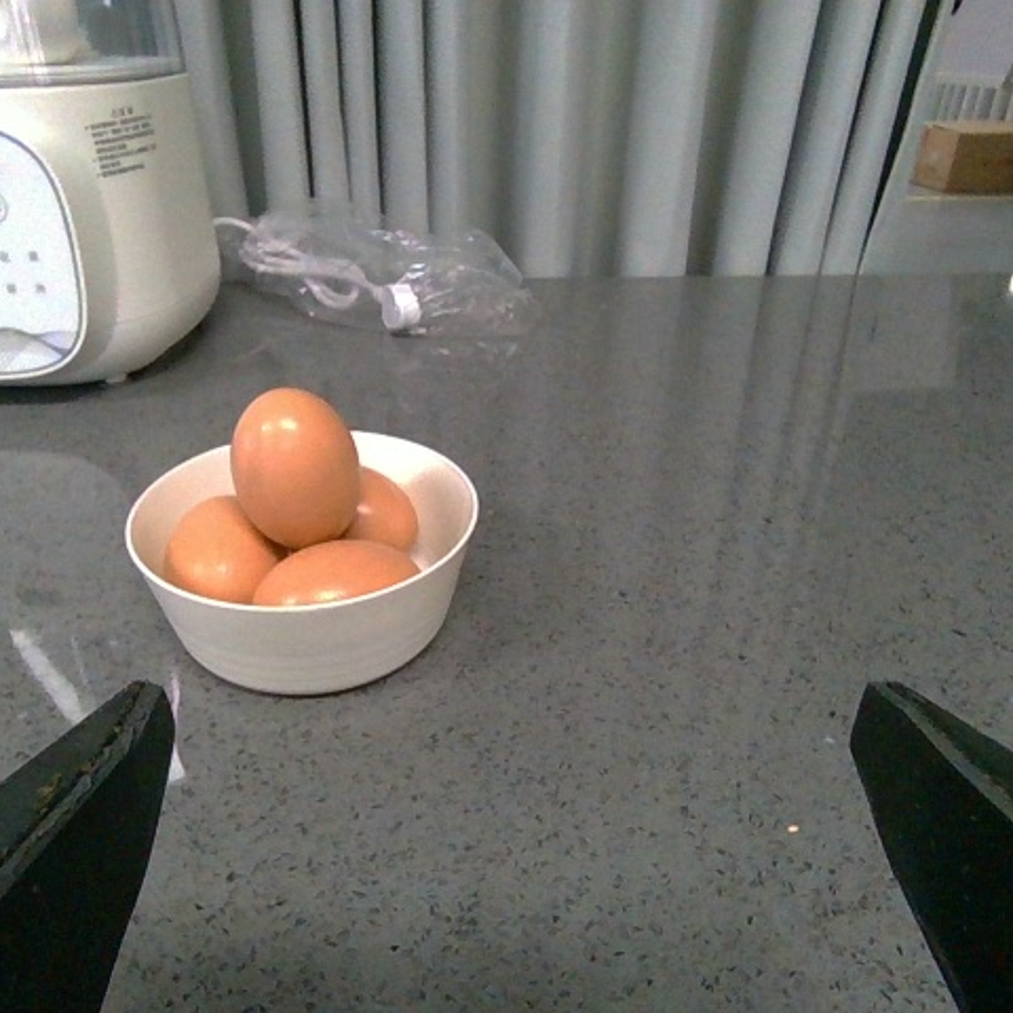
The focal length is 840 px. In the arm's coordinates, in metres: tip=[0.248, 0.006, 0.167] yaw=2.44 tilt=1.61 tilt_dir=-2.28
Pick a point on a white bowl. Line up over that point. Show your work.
White bowl: pixel (311, 621)
Where the gripper would land: below the image
Gap right in the image ≈ -0.043 m
Gap up in the image ≈ 0.119 m
Image right, in the arm's axes = (cos(yaw), sin(yaw)) = (cos(2.44), sin(2.44)) = (-0.764, 0.645)
Image up, in the arm's axes = (-sin(yaw), cos(yaw)) = (-0.645, -0.764)
Move = gap right × image right + gap up × image up = -0.043 × (-0.764, 0.645) + 0.119 × (-0.645, -0.764) = (-0.044, -0.119) m
Goal = tip + move = (0.248, 0.006) + (-0.044, -0.119) = (0.204, -0.113) m
Distance to move = √((-0.044)² + (-0.119)²) = 0.127 m
Lined up already (within 0.02 m)? 0.127 ≥ 0.02, so no
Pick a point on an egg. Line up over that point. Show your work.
Egg: pixel (296, 467)
Where the gripper would land: below the image
Gap right in the image ≈ -0.050 m
Gap up in the image ≈ 0.160 m
Image right, in the arm's axes = (cos(yaw), sin(yaw)) = (cos(2.44), sin(2.44)) = (-0.764, 0.645)
Image up, in the arm's axes = (-sin(yaw), cos(yaw)) = (-0.645, -0.764)
Move = gap right × image right + gap up × image up = -0.050 × (-0.764, 0.645) + 0.160 × (-0.645, -0.764) = (-0.065, -0.154) m
Goal = tip + move = (0.248, 0.006) + (-0.065, -0.154) = (0.183, -0.148) m
Distance to move = √((-0.065)² + (-0.154)²) = 0.167 m
Lined up already (within 0.02 m)? 0.167 ≥ 0.02, so no
